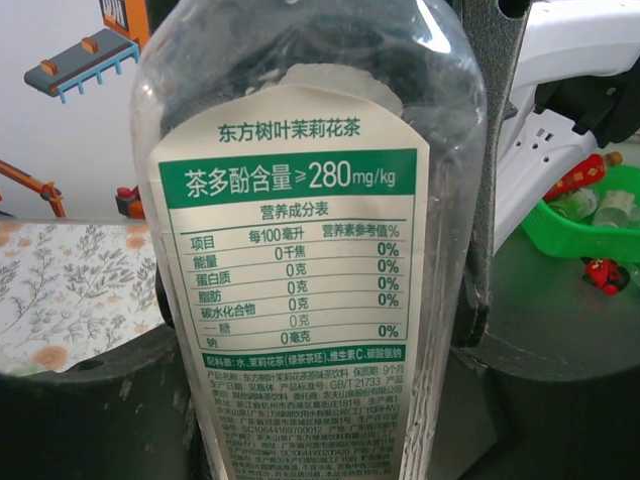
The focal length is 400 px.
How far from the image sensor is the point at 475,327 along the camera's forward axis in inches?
3.69

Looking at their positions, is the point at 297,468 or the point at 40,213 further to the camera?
the point at 40,213

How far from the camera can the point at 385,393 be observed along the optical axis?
7.7cm

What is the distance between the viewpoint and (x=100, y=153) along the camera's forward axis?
25.69 inches

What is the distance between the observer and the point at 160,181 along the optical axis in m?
0.060

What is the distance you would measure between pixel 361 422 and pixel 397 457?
1.4cm

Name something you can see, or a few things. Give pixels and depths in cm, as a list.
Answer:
- white nutrition label [290,261]: 6.6 cm

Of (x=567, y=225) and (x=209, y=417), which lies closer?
(x=209, y=417)

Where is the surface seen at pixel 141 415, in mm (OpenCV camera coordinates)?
(-29, 28, 63)

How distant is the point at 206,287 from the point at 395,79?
4.6 centimetres

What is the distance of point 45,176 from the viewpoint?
66.7 cm

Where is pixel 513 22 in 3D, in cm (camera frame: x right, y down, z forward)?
(4.4, -4.9, 8.9)

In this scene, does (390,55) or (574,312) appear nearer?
(390,55)

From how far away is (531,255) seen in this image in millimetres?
734

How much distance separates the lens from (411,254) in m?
0.067

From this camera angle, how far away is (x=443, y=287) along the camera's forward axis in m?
0.073

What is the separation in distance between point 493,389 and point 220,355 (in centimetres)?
4.7

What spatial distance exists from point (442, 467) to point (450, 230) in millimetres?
52
